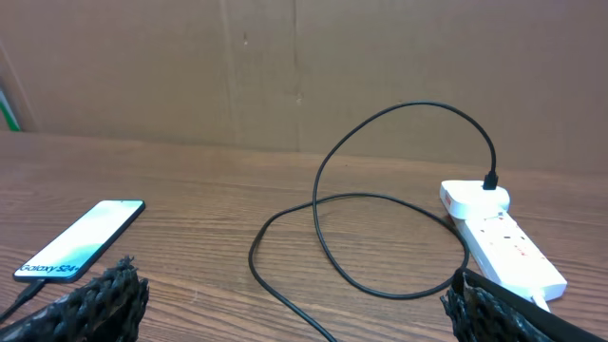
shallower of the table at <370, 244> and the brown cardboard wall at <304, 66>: table
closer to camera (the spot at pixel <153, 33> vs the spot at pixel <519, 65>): spot at pixel <519, 65>
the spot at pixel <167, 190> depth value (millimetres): 523
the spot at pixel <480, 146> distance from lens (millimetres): 561
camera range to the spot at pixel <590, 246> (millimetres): 364
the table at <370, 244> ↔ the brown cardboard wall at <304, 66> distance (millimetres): 352
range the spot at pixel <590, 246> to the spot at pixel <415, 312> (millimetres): 250
